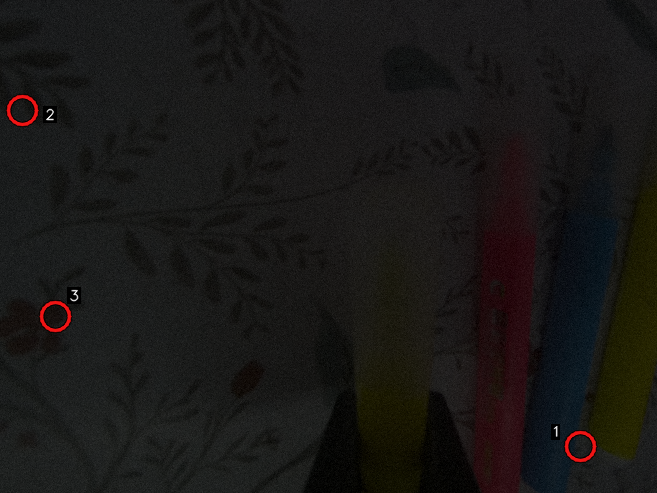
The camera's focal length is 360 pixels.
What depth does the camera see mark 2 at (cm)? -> 8.3 cm
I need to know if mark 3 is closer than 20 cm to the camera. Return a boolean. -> true
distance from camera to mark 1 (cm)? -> 13.8 cm
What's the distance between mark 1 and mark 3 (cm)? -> 17.8 cm
